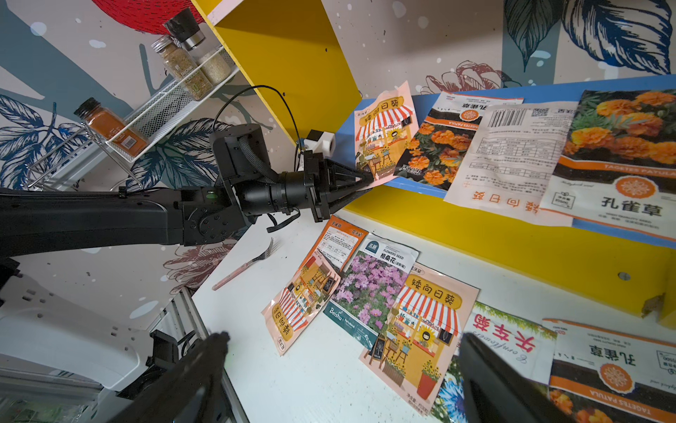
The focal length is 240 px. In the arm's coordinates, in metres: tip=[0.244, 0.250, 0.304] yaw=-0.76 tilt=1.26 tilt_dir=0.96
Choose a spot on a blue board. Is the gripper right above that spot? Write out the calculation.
Blue board: pixel (559, 91)
Spot straight below the gripper: (442, 418)
Error right in the image ≈ 0.245 m
Error up in the image ≈ 0.284 m
Image right, in the arm's axes = (cos(yaw), sin(yaw)) = (cos(-0.76), sin(-0.76)) = (0.725, -0.689)
Image up, in the arm's axes = (-sin(yaw), cos(yaw)) = (0.689, 0.725)
Move = error right · image right + error up · image up = 0.245 · (0.725, -0.689) + 0.284 · (0.689, 0.725) = (0.373, 0.037) m
Goal = tip + move = (0.244, 0.250) + (0.373, 0.037) = (0.617, 0.287) m
Length of the move = √(0.373² + 0.037²) = 0.375 m
Lined up (within 0.02 m)? 0.375 ≥ 0.02, so no
